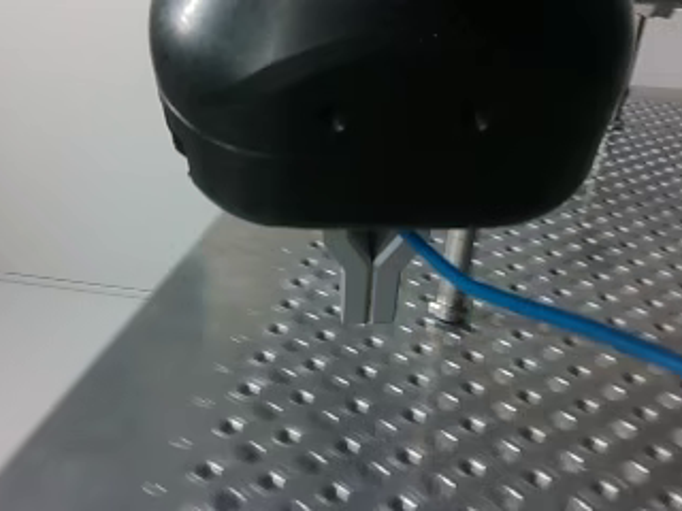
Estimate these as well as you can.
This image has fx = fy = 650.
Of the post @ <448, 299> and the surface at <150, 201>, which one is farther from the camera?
It would be the surface at <150, 201>.
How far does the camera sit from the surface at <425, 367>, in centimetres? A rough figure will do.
Roughly 25 cm from the viewpoint.
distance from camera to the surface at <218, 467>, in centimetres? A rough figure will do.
Somewhere near 20 cm.
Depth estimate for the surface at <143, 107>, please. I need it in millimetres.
That's 1267 mm.
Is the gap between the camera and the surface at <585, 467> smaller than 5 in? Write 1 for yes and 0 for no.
0
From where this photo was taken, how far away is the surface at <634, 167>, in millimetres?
About 461 mm.
